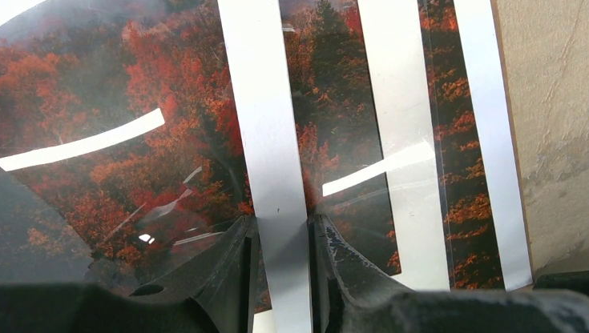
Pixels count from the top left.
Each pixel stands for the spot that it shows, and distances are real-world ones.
Compute the norm of the vector from the point at (534, 36) to the point at (585, 205).

9.9 centimeters.

the point at (237, 21) vs the point at (585, 205), which is further away

The point at (585, 205).

Please estimate how far the point at (4, 70) lies from the point at (561, 11).

23.6 centimeters.

What's the spatial distance between the point at (237, 21) and the point at (330, 29)?

3.8 centimeters.

the depth at the point at (4, 70)?

13.4 centimeters.

What's the distance from my viewpoint to the point at (534, 36)?

15.3 centimeters.

